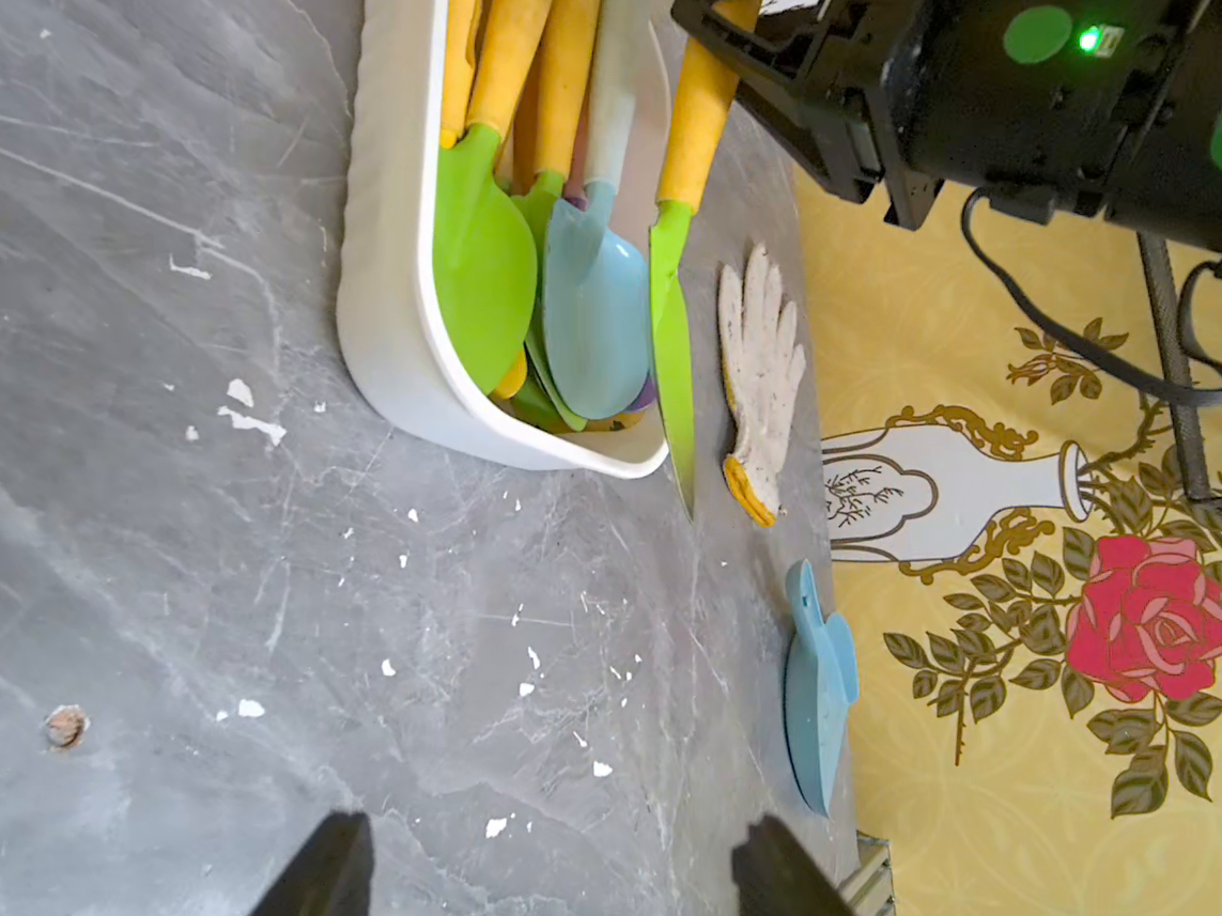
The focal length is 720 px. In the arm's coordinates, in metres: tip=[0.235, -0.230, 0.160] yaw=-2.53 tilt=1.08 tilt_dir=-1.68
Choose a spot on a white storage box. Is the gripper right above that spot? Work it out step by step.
White storage box: pixel (410, 377)
Going straight down, the gripper lands at: (81, 754)
Offset right in the image ≈ 0.068 m
Offset up in the image ≈ 0.107 m
Image right, in the arm's axes = (cos(yaw), sin(yaw)) = (cos(-2.53), sin(-2.53)) = (-0.819, -0.574)
Image up, in the arm's axes = (-sin(yaw), cos(yaw)) = (0.574, -0.819)
Move = offset right × image right + offset up × image up = 0.068 × (-0.819, -0.574) + 0.107 × (0.574, -0.819) = (0.006, -0.127) m
Goal = tip + move = (0.235, -0.230) + (0.006, -0.127) = (0.241, -0.357) m
Distance to move = √(0.006² + (-0.127)²) = 0.127 m
Lined up (within 0.02 m)? 0.127 ≥ 0.02, so no
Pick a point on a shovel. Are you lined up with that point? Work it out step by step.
Shovel: pixel (594, 270)
Going straight down, the gripper lands at: (81, 754)
Offset right in the image ≈ 0.166 m
Offset up in the image ≈ 0.181 m
Image right, in the arm's axes = (cos(yaw), sin(yaw)) = (cos(-2.53), sin(-2.53)) = (-0.819, -0.574)
Image up, in the arm's axes = (-sin(yaw), cos(yaw)) = (0.574, -0.819)
Move = offset right × image right + offset up × image up = 0.166 × (-0.819, -0.574) + 0.181 × (0.574, -0.819) = (-0.032, -0.244) m
Goal = tip + move = (0.235, -0.230) + (-0.032, -0.244) = (0.203, -0.474) m
Distance to move = √((-0.032)² + (-0.244)²) = 0.246 m
Lined up (within 0.02 m)? 0.246 ≥ 0.02, so no
